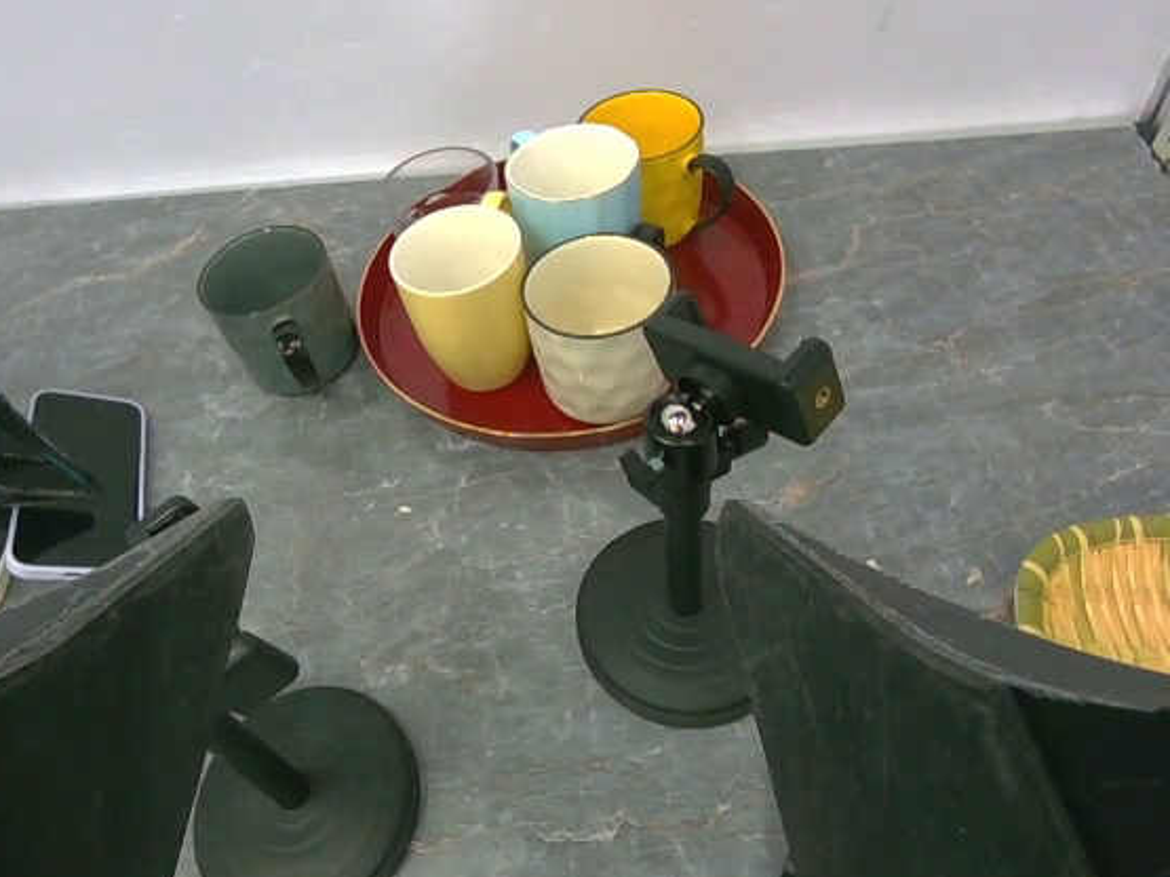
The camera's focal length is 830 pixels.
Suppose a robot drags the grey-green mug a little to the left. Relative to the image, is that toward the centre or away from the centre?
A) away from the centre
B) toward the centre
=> A
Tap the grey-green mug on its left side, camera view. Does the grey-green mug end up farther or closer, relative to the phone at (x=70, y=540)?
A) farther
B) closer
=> A
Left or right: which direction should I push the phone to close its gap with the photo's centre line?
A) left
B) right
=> B
